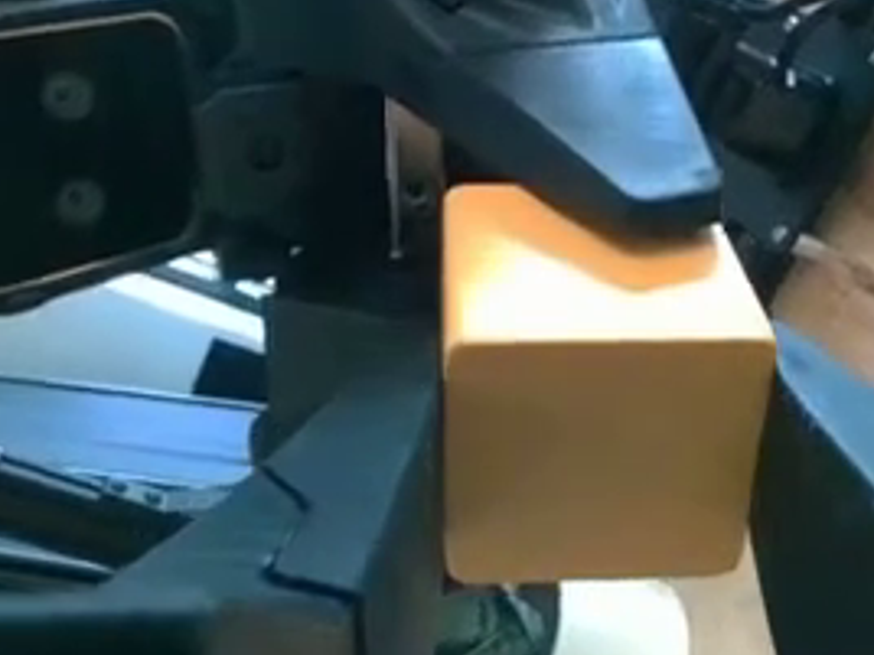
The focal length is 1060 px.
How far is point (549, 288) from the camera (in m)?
0.099
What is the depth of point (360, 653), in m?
0.067
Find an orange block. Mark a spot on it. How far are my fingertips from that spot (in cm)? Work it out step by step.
Where the fingertips would meet: pixel (586, 377), depth ≈ 10.9 cm
Orange block: pixel (604, 334), depth ≈ 9.2 cm
Ahead = object depth - fingertip depth = 9.2 - 10.9 = -1.7 cm
Right of the fingertips ≈ 0.0 cm
Down from the fingertips ≈ -0.7 cm
Straight-line distance = sqrt(ahead^2 + right^2 + down^2) = sqrt((-1.7)^2 + 0.0^2 + (-0.7)^2) = 1.8 cm
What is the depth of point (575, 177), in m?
0.110
